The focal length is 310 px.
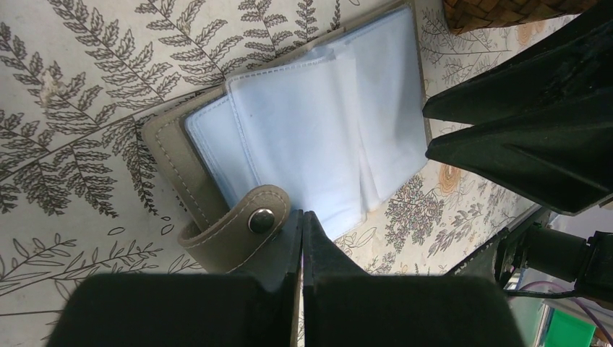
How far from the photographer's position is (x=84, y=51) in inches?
3.52

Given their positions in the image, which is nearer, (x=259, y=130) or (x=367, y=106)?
(x=259, y=130)

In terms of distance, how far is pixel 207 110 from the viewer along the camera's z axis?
10.9 cm

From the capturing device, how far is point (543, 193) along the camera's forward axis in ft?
0.527

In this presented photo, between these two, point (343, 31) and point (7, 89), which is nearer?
point (7, 89)

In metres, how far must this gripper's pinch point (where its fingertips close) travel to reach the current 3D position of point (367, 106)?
0.064

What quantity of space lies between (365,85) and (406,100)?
35 mm

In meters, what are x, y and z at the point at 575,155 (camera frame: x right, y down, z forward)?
(0.124, -0.010, 0.143)

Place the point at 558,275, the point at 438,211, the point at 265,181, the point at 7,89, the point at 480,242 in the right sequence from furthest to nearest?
1. the point at 558,275
2. the point at 480,242
3. the point at 438,211
4. the point at 265,181
5. the point at 7,89

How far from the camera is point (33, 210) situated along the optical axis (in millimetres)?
90

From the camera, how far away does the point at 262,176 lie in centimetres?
12.9

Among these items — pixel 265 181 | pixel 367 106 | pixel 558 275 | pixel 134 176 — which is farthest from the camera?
pixel 558 275

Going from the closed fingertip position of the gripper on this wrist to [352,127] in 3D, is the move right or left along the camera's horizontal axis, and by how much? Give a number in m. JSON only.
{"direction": "right", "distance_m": 0.024}

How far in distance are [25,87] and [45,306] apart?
0.220 feet

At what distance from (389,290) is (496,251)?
43.5cm

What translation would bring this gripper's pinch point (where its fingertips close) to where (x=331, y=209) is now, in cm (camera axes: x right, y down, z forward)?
(1.4, -0.2, 1.0)

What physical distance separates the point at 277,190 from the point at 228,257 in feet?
0.096

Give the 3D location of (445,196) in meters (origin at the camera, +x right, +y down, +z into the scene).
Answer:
(0.117, 0.017, 0.264)

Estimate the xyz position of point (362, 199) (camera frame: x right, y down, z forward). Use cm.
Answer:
(3.0, 1.2, 17.4)

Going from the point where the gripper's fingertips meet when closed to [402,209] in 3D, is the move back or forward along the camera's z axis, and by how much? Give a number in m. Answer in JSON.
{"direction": "forward", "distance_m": 0.073}

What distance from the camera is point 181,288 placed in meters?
0.032

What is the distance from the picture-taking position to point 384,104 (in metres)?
0.165

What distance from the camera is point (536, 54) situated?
0.153 metres

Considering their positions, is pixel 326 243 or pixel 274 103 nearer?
pixel 326 243

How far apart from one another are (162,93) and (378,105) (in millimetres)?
105

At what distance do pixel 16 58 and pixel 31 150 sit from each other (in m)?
0.024

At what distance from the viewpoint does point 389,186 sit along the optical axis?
0.187 meters
